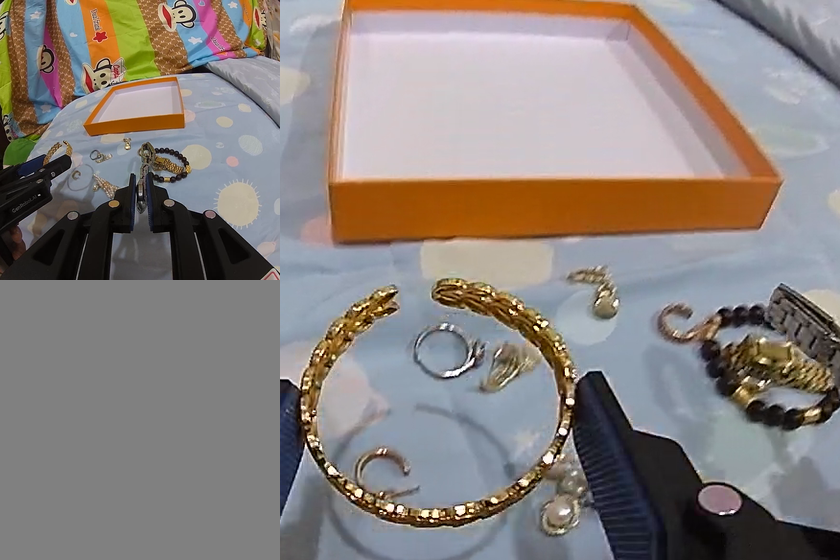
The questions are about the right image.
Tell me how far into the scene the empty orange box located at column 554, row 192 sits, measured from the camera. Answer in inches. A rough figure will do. Around 9 in.
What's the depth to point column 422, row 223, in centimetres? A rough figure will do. Around 23 cm.
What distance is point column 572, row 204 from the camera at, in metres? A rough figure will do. Around 0.24 m.
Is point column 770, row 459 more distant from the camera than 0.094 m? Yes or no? Yes.
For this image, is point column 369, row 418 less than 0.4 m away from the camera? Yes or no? Yes.
